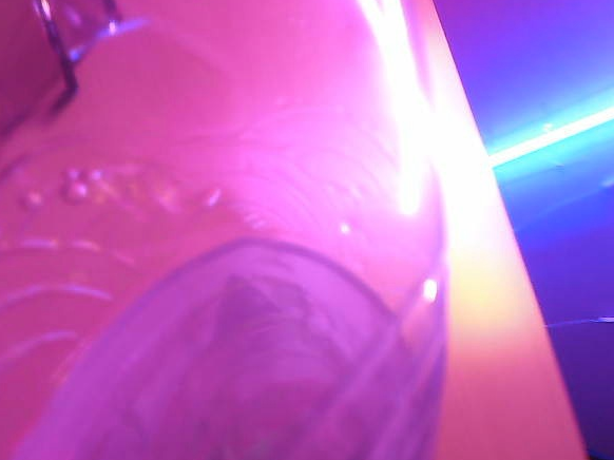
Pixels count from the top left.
What is the direct line distance between the spot at (473, 16) and the spot at (588, 378) in feet? -> 4.3
From where the camera is, is the spot at (480, 448) the more distant one compared to the spot at (597, 55)? -> nope
Can you estimate how far the spot at (480, 448) is from the spot at (597, 55) in feet? -> 5.0
I'm checking: the spot at (576, 115) further than 3 feet from the camera? -> yep
How big is the depth gap between the spot at (507, 121) and the spot at (460, 388) in feet? -> 4.3
